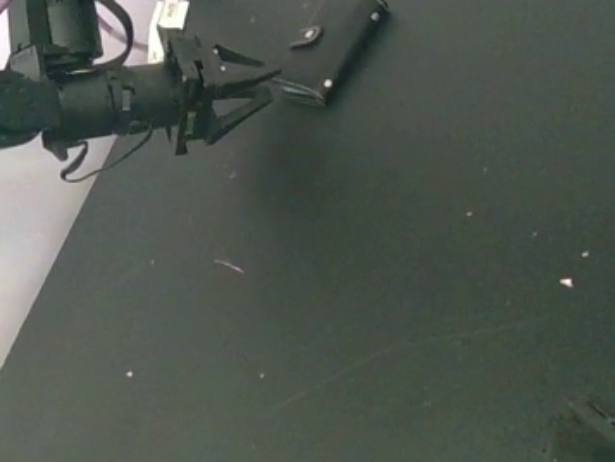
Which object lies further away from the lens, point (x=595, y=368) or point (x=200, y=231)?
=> My answer is point (x=200, y=231).
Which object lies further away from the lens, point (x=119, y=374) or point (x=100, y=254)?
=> My answer is point (x=100, y=254).
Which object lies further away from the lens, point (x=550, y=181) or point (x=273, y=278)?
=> My answer is point (x=273, y=278).
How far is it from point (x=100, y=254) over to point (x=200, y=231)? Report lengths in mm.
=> Roughly 163mm.
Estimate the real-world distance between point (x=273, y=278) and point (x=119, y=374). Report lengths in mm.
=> roughly 178mm
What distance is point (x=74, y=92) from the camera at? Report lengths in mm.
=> Around 516mm.
